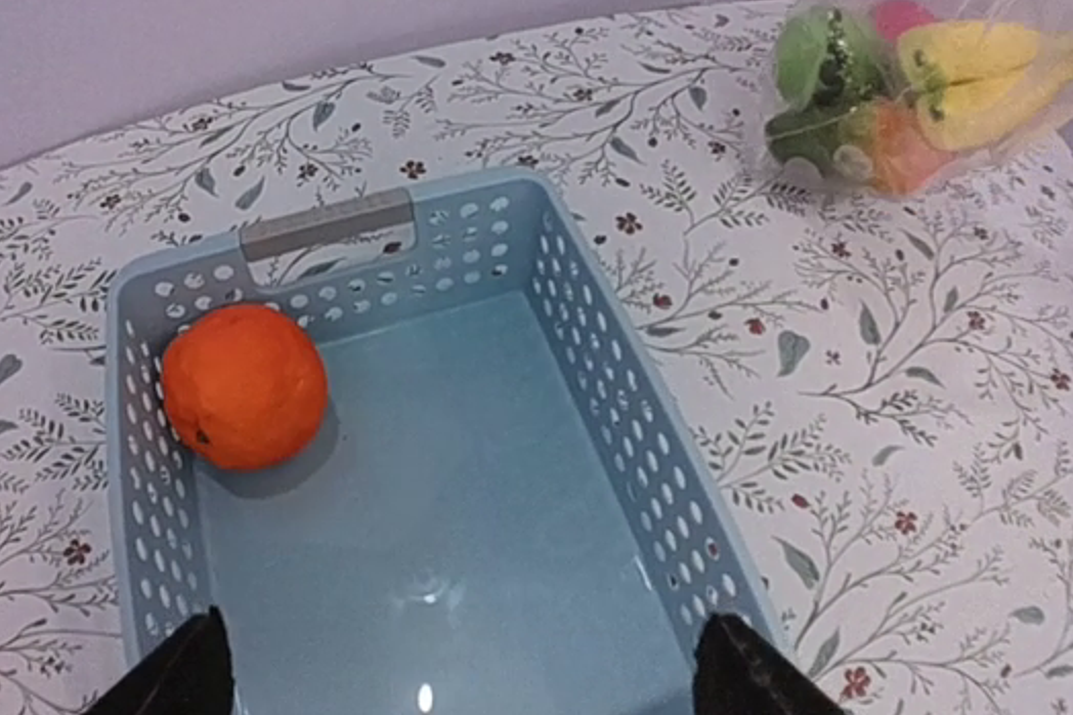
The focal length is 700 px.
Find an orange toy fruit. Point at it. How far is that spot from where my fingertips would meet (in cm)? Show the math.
Where the fingertips would meet: pixel (463, 654), depth ~ 9.4 cm
Orange toy fruit: pixel (242, 371), depth ~ 28.0 cm
Forward = object depth - fingertip depth = 28.0 - 9.4 = 18.6 cm
Right of the fingertips ~ -9.1 cm
Down from the fingertips ~ -2.3 cm
Straight-line distance = sqrt(forward**2 + right**2 + down**2) = sqrt(18.6**2 + (-9.1)**2 + (-2.3)**2) = 20.8 cm
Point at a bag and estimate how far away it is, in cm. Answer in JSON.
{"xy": [965, 33], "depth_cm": 28.1}
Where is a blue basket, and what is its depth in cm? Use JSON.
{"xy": [463, 595], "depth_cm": 28.5}
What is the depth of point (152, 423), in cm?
28.4
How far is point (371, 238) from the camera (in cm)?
32.8
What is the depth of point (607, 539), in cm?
29.9
